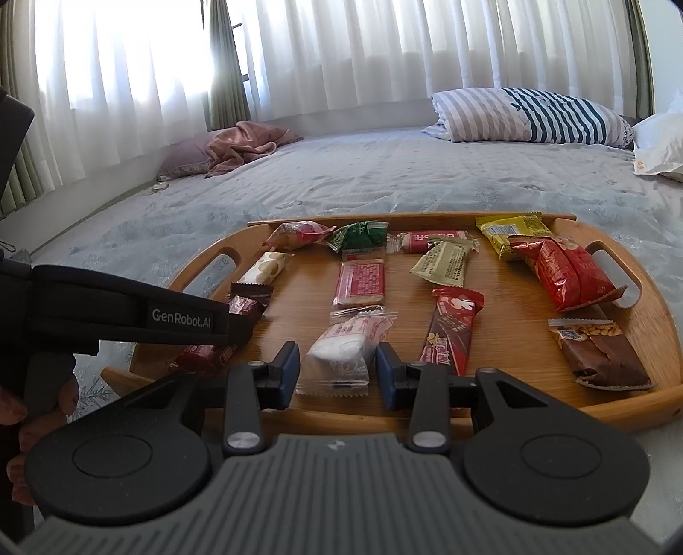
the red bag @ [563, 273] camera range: 176 millimetres
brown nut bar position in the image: [597, 354]
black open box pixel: can't see any black open box
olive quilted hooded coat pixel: no olive quilted hooded coat visible
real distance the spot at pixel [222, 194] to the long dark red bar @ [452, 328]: 647 millimetres
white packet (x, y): [342, 354]
